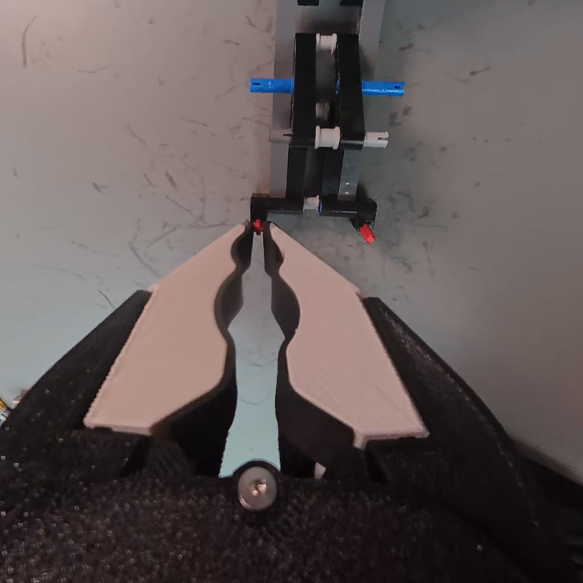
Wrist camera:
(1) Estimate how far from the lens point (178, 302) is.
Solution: Depth: 9.1 cm.
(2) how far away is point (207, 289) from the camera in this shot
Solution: 9.6 cm.
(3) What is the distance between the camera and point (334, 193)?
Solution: Roughly 15.7 cm.
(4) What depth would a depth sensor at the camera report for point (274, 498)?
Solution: That's 5.4 cm.
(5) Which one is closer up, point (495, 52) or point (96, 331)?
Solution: Pretty sure it's point (96, 331).
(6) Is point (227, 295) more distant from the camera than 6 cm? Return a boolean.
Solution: True
